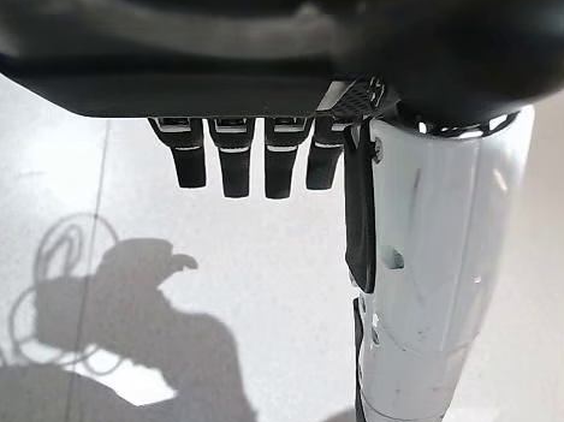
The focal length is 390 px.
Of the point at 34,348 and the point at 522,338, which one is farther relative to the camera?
the point at 522,338

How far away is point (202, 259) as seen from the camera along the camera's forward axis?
50.8 centimetres

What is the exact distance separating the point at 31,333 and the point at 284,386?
301 mm

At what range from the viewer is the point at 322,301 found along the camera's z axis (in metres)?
0.560

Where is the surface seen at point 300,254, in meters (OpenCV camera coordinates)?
(0.025, 0.063, 0.570)

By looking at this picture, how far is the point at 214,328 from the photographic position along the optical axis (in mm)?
485

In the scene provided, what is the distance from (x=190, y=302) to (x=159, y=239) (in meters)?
0.089

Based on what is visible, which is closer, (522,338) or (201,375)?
(201,375)

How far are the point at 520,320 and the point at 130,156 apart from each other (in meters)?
0.701

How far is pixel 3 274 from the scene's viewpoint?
41.3 cm

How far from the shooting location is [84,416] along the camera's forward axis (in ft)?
1.320

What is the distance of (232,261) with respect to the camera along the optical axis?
524 millimetres

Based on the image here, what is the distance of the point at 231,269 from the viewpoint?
520 mm

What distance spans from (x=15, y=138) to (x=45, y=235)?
0.126 meters

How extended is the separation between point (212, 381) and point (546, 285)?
66.4cm

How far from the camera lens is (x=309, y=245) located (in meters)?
0.582

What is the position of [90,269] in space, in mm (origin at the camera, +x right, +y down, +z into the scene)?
(-226, 70, 450)

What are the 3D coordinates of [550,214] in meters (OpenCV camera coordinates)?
(0.560, 0.008, 0.852)

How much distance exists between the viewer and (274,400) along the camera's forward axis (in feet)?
1.586

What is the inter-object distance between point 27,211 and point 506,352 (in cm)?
74.6
